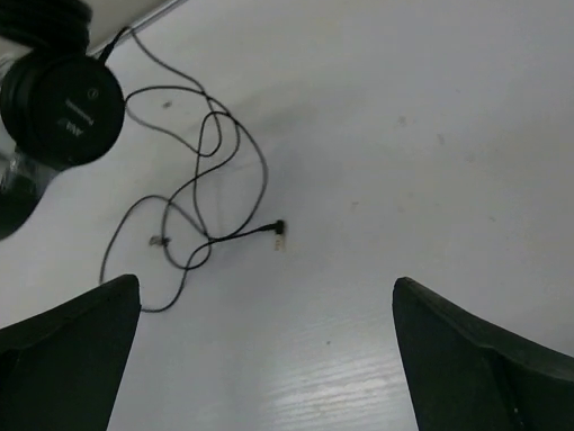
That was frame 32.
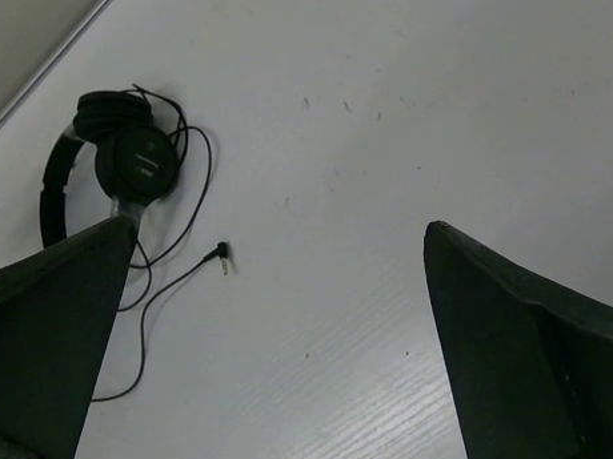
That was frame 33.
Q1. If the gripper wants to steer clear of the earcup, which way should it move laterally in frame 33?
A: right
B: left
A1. A: right

